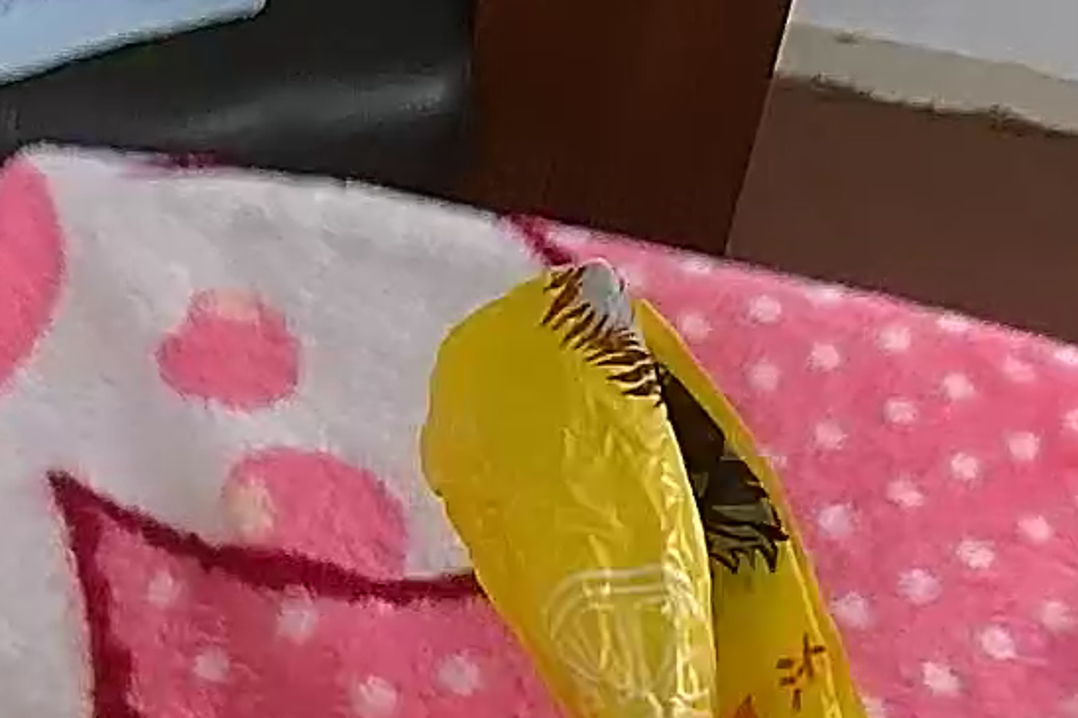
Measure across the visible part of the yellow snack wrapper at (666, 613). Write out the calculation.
Physical span ~ 3.2 cm
Edges: (542, 673), (801, 550)
Span in the image = sqrt((801 - 542)**2 + (673 - 550)**2) = 287 px
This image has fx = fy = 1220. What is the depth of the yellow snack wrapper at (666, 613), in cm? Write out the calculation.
Depth = focal length * physical span / span in the image = 1220 * 3.2 / 287 = 13.6 cm
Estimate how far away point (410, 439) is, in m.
0.22
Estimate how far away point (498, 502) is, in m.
0.14
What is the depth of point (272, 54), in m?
0.63
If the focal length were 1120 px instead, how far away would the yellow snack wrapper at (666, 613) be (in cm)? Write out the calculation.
Depth = focal length * physical span / span in the image = 1120 * 3.2 / 287 = 12.5 cm
